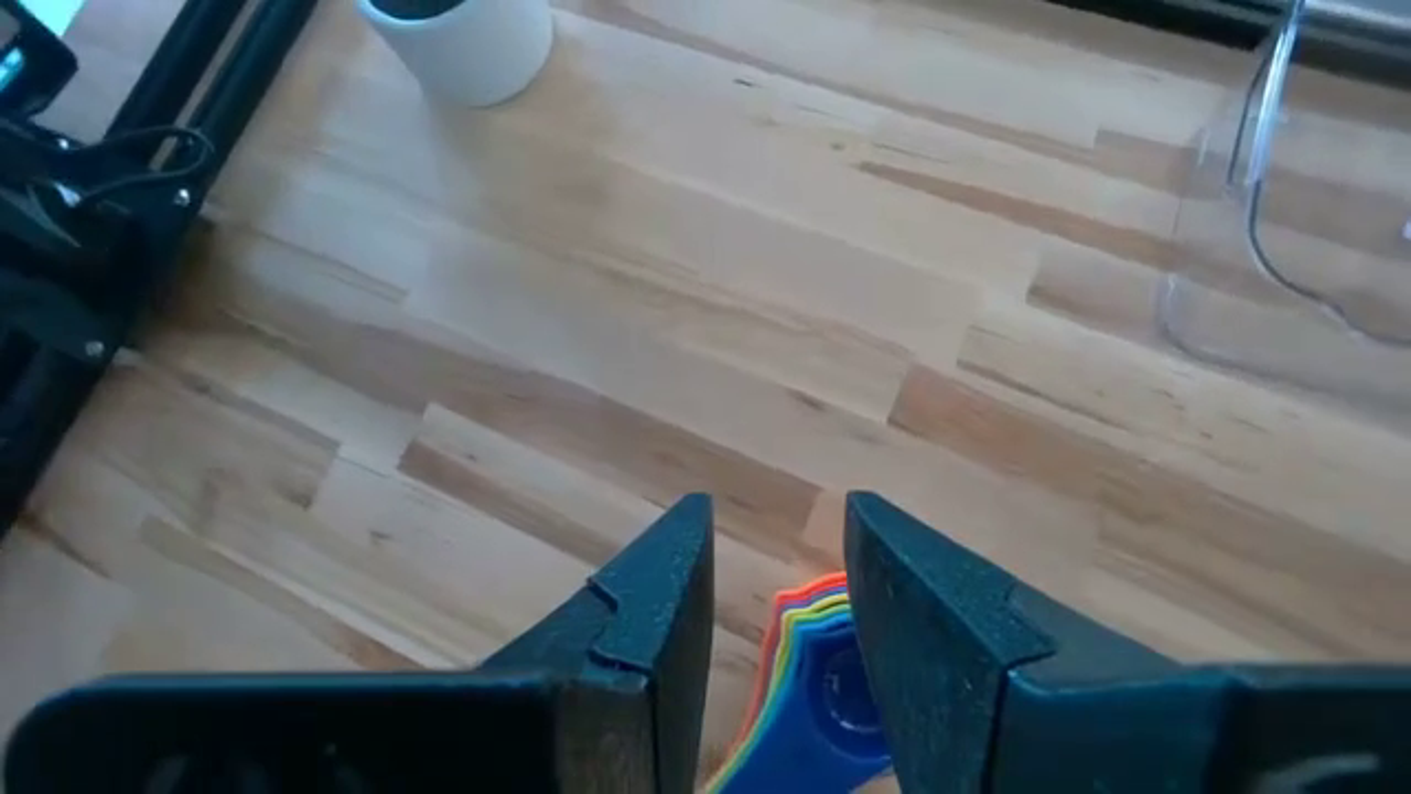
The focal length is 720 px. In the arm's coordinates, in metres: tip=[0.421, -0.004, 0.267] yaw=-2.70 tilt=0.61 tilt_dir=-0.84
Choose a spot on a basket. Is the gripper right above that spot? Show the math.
Basket: at (1301, 199)
Going straight down, the gripper lands at: (839, 545)
Error right in the picture ≈ 0.248 m
Error up in the picture ≈ 0.180 m
Picture right, in the arm's axes = (cos(yaw), sin(yaw)) = (cos(-2.70), sin(-2.70)) = (-0.904, -0.427)
Picture up, in the arm's axes = (-sin(yaw), cos(yaw)) = (0.427, -0.904)
Move = error right * picture right + error up * picture up = 0.248 * (-0.904, -0.427) + 0.180 * (0.427, -0.904) = (-0.147, -0.269) m
Goal = tip + move = (0.421, -0.004) + (-0.147, -0.269) = (0.274, -0.273) m
Length of the move = sqrt((-0.147)^2 + (-0.269)^2) = 0.307 m
Lined up (within 0.02 m)? 0.307 >= 0.02, so no
